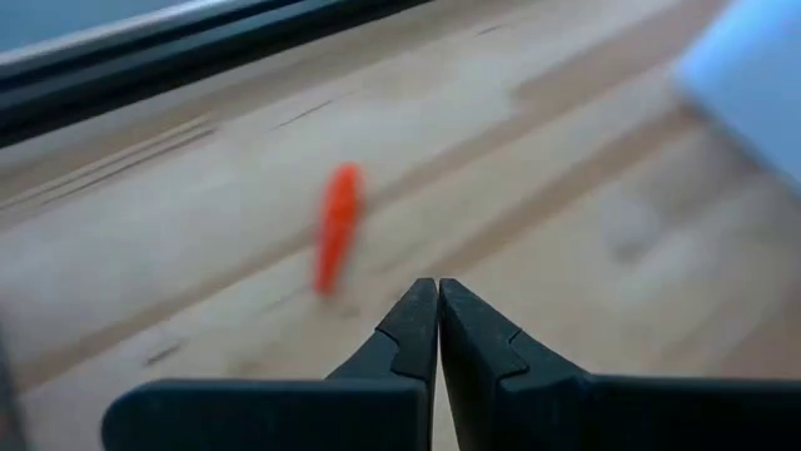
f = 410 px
**Question:** Determine whether the stray red pepper at (334, 228) is wider than 3 centimeters. (yes/no)
**Answer:** No

**Question:** The stray red pepper at (334, 228) is how far from the camera? No need to be exact. Tell me briefly.
**Answer:** Depth: 18 centimeters.

**Question:** The stray red pepper at (334, 228) length? No need to be exact. Tell me briefly.
**Answer:** Maybe 6 centimeters.

